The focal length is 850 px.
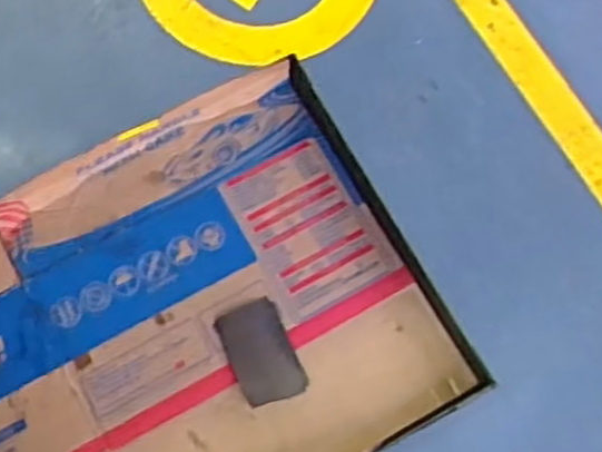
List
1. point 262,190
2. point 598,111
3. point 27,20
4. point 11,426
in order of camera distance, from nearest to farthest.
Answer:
point 11,426 → point 262,190 → point 27,20 → point 598,111

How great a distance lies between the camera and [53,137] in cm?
195.1

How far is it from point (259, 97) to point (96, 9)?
111.4 centimetres

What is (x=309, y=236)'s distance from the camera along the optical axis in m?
1.004

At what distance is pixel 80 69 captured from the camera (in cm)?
198.7

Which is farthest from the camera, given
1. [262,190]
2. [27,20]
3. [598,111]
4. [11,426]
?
[598,111]

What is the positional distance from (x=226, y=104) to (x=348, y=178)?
0.174 metres

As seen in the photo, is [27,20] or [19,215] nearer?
[19,215]

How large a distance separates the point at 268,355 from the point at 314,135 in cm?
27.6

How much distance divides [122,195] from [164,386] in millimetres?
233

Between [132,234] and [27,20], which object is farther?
[27,20]

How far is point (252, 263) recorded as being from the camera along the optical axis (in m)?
0.995

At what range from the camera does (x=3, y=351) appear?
3.086 feet

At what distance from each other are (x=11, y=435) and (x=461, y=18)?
1.534 m

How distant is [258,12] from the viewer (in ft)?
6.601

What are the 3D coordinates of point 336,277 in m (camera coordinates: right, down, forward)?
(0.041, 0.060, 0.992)

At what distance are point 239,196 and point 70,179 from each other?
0.200 metres

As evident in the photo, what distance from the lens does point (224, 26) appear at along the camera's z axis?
2007mm

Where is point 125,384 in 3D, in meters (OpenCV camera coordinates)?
(-0.195, 0.176, 0.936)

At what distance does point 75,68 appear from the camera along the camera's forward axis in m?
1.981

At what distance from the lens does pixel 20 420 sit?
0.922m

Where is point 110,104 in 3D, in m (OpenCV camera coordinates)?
(-0.447, -0.287, 1.982)

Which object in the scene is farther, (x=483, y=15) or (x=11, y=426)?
(x=483, y=15)
